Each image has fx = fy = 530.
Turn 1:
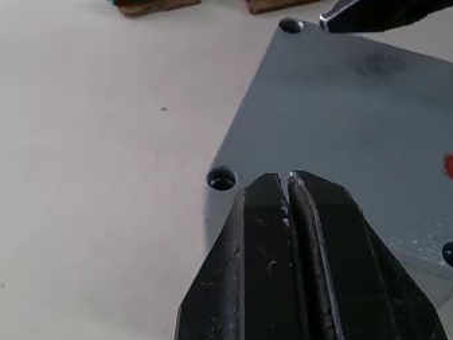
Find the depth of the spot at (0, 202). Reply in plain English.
I'd estimate 20.0 cm.
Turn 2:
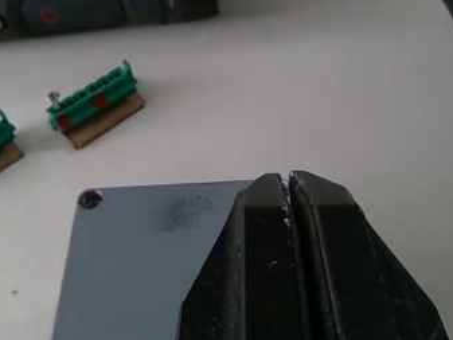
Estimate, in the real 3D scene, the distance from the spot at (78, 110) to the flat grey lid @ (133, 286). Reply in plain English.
Just about 13.1 cm.
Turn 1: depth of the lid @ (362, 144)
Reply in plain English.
It's about 15.3 cm away.
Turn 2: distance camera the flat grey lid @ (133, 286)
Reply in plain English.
Somewhere near 16.0 cm.
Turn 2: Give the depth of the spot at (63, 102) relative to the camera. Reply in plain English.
Looks like 26.3 cm.
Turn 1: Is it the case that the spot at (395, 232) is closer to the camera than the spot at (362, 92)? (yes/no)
yes
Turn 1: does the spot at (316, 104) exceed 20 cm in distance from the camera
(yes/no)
no
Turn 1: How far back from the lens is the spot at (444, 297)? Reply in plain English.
I'd say 14.0 cm.
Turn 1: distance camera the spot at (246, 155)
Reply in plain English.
14.8 cm or so.
